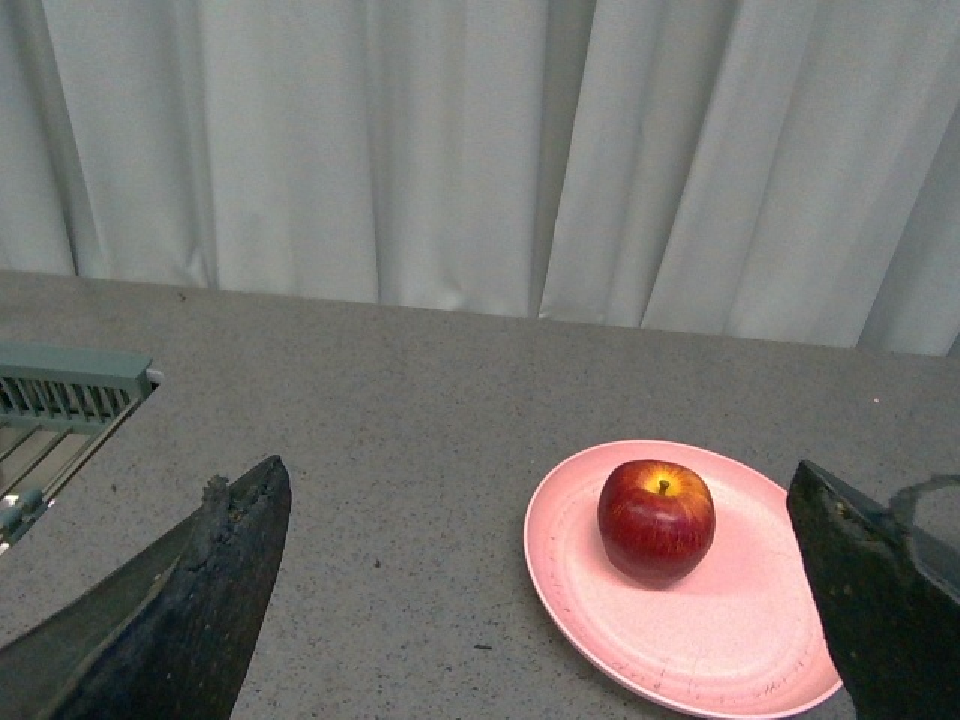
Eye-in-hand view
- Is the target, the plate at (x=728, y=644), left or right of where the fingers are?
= right
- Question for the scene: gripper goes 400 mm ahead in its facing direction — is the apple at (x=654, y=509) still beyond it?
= nope
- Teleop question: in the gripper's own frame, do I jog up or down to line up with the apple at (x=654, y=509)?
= down
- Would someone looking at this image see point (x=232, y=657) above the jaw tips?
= nope
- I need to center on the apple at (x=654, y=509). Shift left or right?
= right
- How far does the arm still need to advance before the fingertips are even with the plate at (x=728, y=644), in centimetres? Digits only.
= 16.3
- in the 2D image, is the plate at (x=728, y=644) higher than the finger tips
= nope
